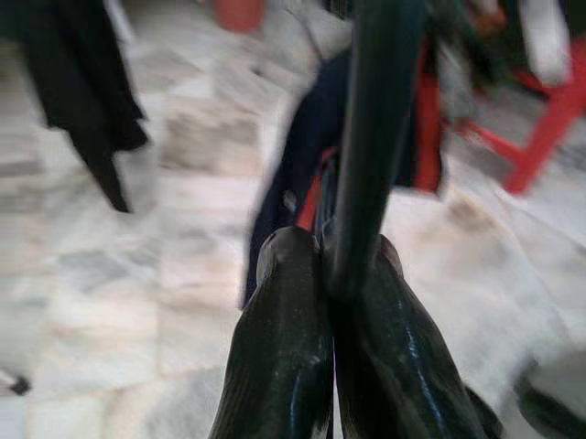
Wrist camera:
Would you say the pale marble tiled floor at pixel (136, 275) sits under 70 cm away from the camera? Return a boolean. false
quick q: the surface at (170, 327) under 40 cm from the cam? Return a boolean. false
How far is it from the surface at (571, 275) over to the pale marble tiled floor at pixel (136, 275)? about 103.9 cm
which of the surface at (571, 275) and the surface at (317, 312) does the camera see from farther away the surface at (571, 275)
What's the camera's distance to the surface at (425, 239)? about 93.1 cm
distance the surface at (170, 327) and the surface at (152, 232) about 25.7 cm
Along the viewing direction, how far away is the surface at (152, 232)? about 94.1 cm
